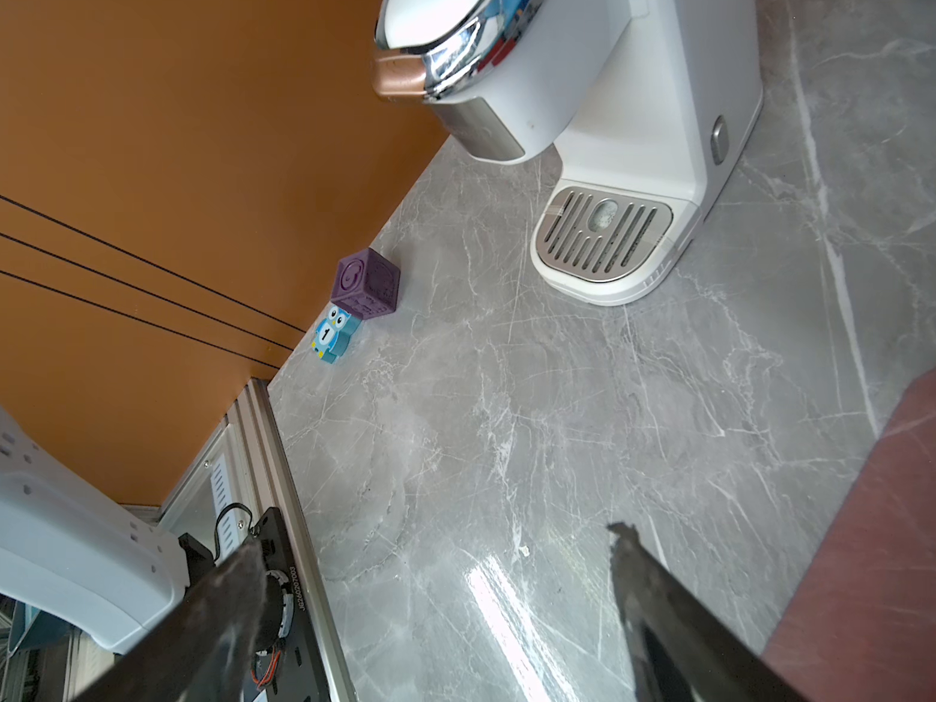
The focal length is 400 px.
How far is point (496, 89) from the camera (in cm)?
18.1
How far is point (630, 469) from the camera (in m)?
0.276
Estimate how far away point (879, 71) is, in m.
0.266
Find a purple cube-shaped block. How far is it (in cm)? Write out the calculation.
Location: (364, 292)
Opposite edges: (359, 318), (376, 251)
Apparent span = √((376 - 359)² + (318 - 251)²) = 69 px
Physical span ≈ 7.7 cm
Depth = focal length × physical span / apparent span = 400 × 7.7 / 69 = 44.6 cm
